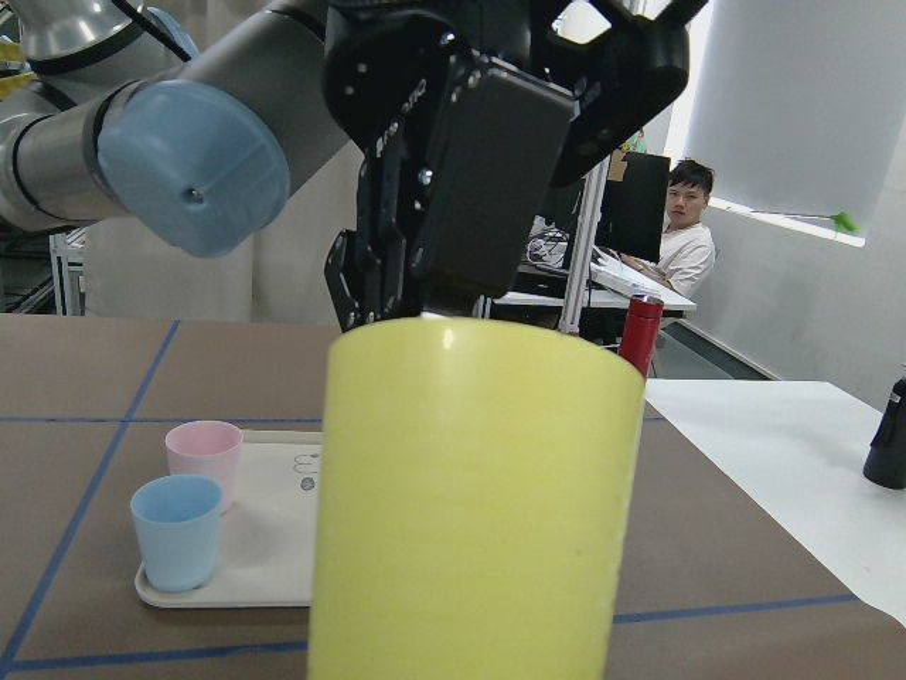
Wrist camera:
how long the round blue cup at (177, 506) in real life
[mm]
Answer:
104
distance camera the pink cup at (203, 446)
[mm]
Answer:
730
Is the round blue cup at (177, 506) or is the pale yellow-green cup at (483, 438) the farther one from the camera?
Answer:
round blue cup
